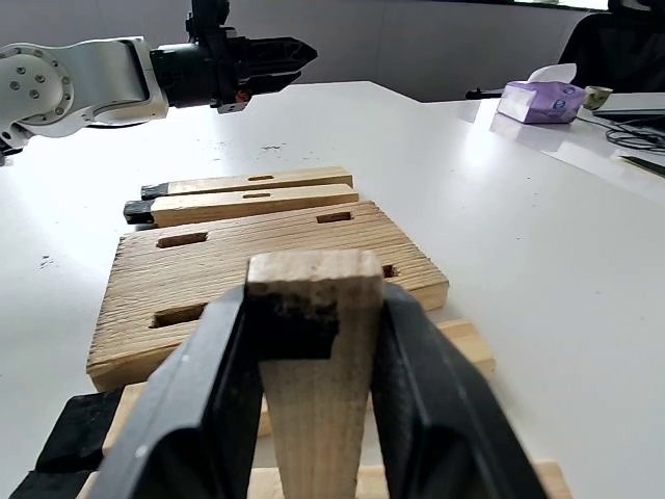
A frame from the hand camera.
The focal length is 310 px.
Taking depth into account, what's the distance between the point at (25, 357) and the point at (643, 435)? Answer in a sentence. The actual distance between the point at (25, 357) and the point at (643, 435) is close to 35.7 cm.
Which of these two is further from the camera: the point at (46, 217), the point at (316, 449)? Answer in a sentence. When the point at (46, 217) and the point at (316, 449) are compared by camera distance, the farther is the point at (46, 217).
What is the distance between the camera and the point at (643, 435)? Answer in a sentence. The camera is separated from the point at (643, 435) by 16.3 cm.
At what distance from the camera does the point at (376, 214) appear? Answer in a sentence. The scene depth at the point at (376, 214) is 29.0 cm.
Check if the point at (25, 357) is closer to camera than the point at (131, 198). yes
